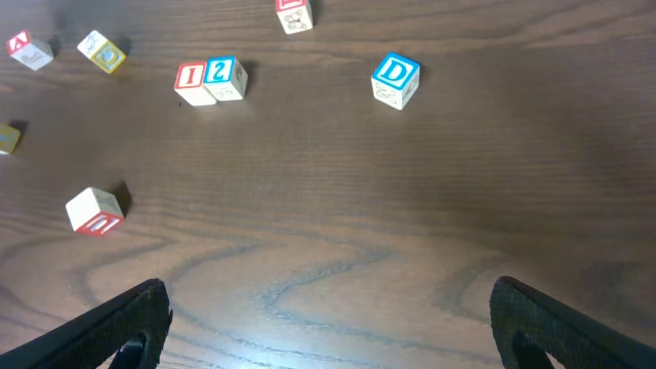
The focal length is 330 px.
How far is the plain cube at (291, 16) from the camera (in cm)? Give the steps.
Physical size ≈ 3.3 cm
Opposite edges: (279, 16), (312, 16)
Size in the image = 312 - 279 = 33 px
Depth = focal length · physical size / size in the image = 330 · 3.3 / 33 = 33.0 cm
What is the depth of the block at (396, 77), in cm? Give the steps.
Physical size ≈ 3.9 cm
Opposite edges: (385, 102), (406, 58)
Size in the image = √((406 - 385)² + (102 - 58)²) = 49 px
Depth = focal length · physical size / size in the image = 330 · 3.9 / 49 = 26.3 cm
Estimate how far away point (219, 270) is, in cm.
28.3
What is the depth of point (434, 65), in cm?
30.1
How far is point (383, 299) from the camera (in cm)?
24.8
